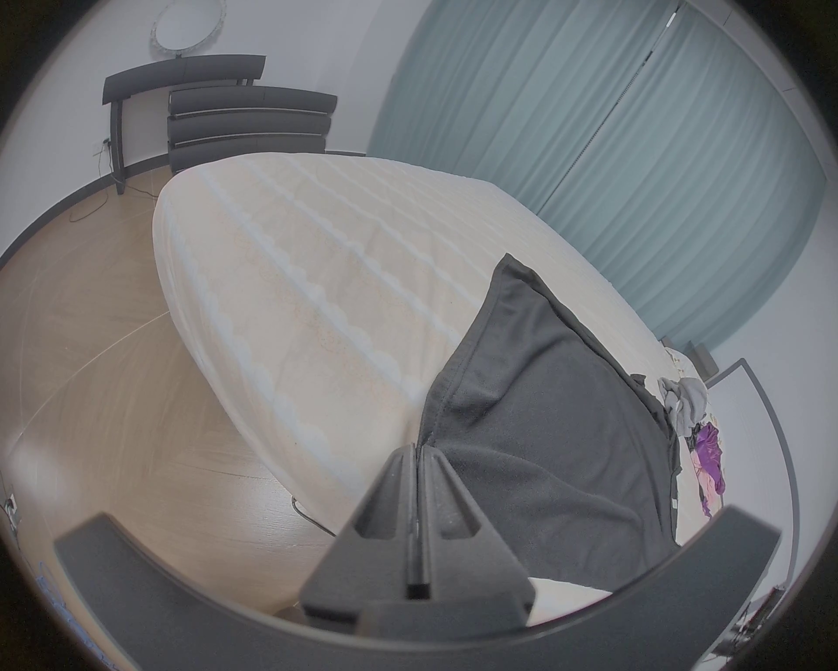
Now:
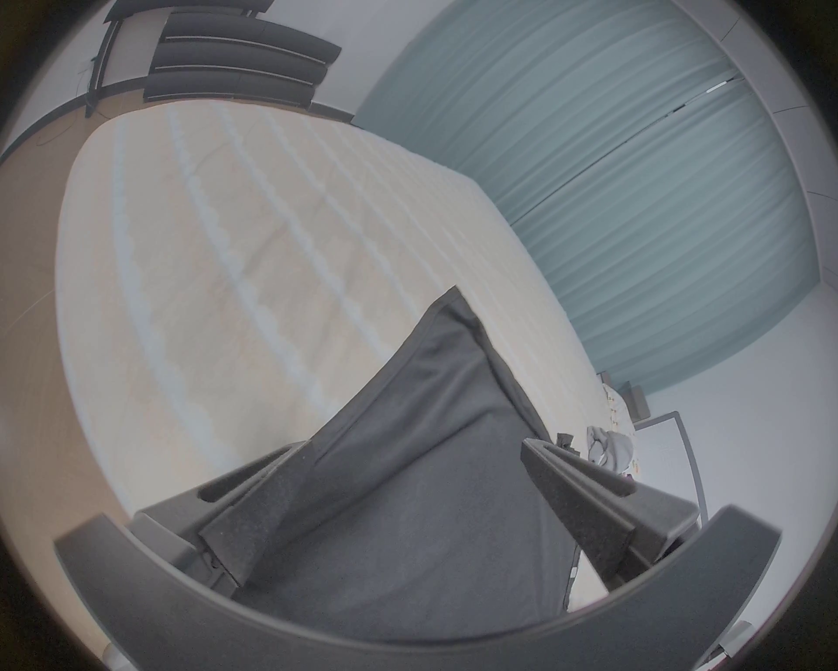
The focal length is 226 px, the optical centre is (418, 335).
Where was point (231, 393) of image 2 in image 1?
[381, 317]
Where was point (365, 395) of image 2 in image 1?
[472, 321]
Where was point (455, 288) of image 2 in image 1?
[507, 254]
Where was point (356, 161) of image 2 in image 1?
[401, 182]
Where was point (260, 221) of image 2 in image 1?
[361, 221]
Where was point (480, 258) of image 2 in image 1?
[519, 240]
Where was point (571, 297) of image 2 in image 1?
[612, 269]
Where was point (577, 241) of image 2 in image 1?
[601, 213]
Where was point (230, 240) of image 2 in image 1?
[347, 232]
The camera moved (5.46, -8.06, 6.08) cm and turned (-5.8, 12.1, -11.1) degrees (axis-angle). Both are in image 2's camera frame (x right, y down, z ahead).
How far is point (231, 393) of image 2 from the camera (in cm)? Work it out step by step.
Match in image 1: (381, 317)
Lens distortion: too large to triangulate
Depth ≈ 11.6 cm
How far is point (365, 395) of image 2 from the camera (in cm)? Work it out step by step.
Match in image 1: (472, 321)
Lens distortion: small
Without the rotation = (472, 321) rotated by (5.8, -12.1, 11.1) degrees = (428, 305)
Parallax in y = 305 − 395 = -90 px
Pixels from centre = 305 − 335 = -30 px
Depth = (focal length × move down − pixels from centre × move ahead) ÷ parallax = (226 × (-8.06) − (-30) × 6.08) ÷ (-90) = (-1821.56 − (-182.4)) ÷ (-90) = -1639.16 ÷ (-90) = 18.2 cm
